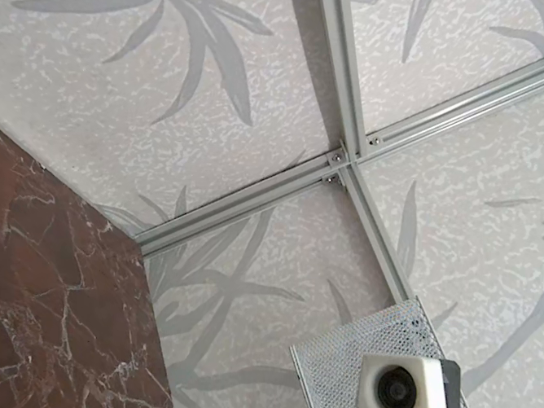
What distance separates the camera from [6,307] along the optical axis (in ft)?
1.533

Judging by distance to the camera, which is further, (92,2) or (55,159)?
(55,159)

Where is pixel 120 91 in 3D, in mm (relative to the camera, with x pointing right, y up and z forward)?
(-185, 125, 652)

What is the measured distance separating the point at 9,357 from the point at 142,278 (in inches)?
15.61

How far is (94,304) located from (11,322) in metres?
0.175

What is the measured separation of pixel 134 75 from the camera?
2.093 ft

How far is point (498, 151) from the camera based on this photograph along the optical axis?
34.67 inches

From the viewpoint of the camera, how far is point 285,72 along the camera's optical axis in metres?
0.726

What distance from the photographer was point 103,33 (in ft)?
1.895

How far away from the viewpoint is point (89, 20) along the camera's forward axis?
0.556m

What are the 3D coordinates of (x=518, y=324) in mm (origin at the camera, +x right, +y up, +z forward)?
(335, -157, 781)

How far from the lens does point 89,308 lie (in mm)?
628

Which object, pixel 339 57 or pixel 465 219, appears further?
pixel 465 219

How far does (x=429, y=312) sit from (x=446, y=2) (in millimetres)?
392

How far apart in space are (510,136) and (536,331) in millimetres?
281

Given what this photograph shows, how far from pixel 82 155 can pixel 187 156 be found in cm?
15.5

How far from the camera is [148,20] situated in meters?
0.584

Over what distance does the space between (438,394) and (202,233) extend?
2.328 ft

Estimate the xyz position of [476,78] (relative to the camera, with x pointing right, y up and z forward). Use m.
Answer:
(0.304, 0.176, 0.873)

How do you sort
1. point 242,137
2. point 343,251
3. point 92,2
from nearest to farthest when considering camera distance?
point 92,2
point 242,137
point 343,251

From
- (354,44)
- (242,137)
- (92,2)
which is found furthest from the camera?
(242,137)

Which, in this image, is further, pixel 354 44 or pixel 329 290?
pixel 329 290

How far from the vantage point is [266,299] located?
864 millimetres
